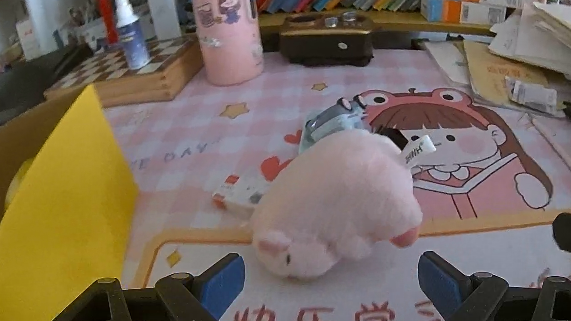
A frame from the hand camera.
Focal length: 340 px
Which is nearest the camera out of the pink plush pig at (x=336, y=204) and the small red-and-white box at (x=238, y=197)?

the pink plush pig

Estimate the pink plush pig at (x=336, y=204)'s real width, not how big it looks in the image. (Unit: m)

0.099 m

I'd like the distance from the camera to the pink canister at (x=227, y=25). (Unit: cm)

38.8 cm

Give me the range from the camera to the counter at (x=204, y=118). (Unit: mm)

385 mm

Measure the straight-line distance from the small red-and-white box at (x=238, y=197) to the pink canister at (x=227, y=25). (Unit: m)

0.252 m

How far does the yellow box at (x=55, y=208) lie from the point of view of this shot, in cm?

15.4 cm

